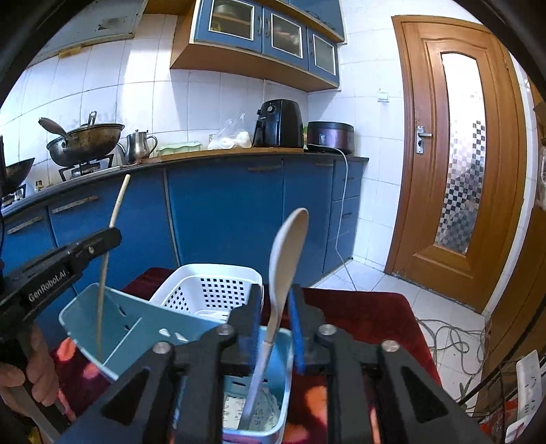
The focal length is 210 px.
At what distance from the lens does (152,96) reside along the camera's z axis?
74.5cm

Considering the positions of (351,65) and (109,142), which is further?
(351,65)

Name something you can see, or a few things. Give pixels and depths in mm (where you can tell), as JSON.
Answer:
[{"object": "dark red cloth", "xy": [358, 314], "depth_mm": 306}, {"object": "white perforated basket", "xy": [212, 287], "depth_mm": 297}, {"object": "white spoon", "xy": [285, 253]}, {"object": "wooden door", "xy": [461, 154]}, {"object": "light blue utensil holder", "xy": [113, 318], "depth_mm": 155}]

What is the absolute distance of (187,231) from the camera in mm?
629

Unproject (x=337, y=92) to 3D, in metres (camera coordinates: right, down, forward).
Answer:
(0.474, -1.069, 1.231)

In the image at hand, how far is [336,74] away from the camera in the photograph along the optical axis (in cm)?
112.7

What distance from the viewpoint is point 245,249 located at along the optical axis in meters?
0.82

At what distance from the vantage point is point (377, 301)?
1.091 feet

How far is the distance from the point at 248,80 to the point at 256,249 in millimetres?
1077

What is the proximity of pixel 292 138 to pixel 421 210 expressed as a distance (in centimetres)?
90.4

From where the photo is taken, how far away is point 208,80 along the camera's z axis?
2.960 feet

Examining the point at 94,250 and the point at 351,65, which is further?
the point at 351,65

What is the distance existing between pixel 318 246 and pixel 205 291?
945 millimetres

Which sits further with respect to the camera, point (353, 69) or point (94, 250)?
point (353, 69)

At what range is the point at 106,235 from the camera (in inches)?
5.49

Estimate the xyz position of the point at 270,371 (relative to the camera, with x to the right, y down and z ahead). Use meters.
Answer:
(-0.002, 0.104, 0.138)

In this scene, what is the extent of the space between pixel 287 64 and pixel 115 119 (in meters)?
0.94

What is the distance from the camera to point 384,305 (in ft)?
1.05
